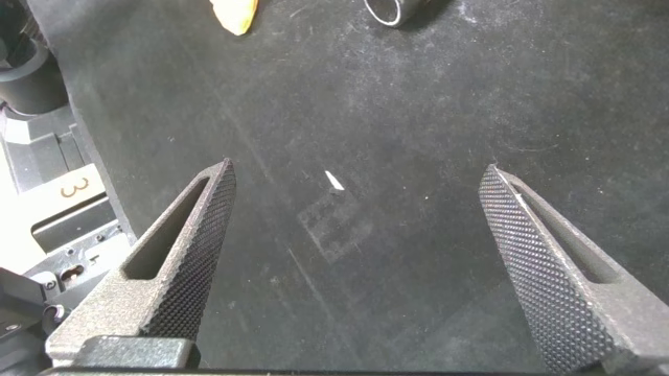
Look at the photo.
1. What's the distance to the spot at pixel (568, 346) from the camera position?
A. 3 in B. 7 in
A.
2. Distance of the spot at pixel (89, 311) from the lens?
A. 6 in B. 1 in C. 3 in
C.
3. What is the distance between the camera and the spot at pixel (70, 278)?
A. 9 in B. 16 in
B.
